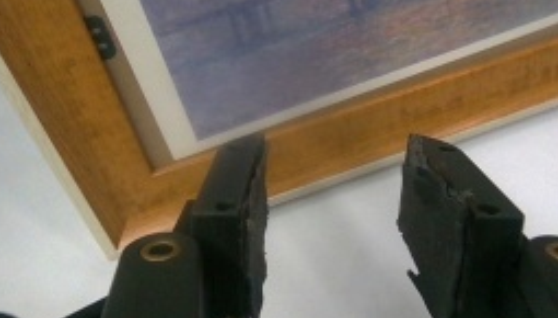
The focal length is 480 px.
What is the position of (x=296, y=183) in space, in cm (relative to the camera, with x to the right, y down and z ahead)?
(0.7, 1.0, 19.6)

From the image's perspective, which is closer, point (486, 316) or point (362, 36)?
point (486, 316)

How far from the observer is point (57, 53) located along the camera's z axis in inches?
5.82

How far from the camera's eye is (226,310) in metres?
0.079

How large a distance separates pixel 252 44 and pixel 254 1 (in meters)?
0.015

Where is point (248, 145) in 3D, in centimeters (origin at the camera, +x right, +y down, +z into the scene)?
(-0.7, -0.3, 10.3)

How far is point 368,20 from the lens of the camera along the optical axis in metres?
0.170

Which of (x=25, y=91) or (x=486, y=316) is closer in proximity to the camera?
(x=486, y=316)

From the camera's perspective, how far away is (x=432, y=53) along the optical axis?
0.184 metres

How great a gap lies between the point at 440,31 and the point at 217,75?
0.086 meters

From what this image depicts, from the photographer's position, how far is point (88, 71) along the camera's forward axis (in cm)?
15.4

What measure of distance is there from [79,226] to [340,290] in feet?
0.359

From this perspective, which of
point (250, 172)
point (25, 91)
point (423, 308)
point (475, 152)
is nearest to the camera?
point (250, 172)

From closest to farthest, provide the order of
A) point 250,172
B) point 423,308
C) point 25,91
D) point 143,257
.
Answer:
point 143,257 → point 250,172 → point 25,91 → point 423,308

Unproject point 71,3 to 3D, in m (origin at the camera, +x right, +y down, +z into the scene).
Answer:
(-0.062, -0.046, 0.142)

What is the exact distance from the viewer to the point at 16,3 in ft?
0.445

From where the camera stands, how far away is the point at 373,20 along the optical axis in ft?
0.558

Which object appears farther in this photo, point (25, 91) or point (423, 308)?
point (423, 308)

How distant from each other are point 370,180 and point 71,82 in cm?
12.1

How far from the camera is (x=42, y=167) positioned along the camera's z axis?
215 mm

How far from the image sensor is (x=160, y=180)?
18.6 centimetres

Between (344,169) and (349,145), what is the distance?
0.033ft

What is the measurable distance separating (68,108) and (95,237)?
5.4cm
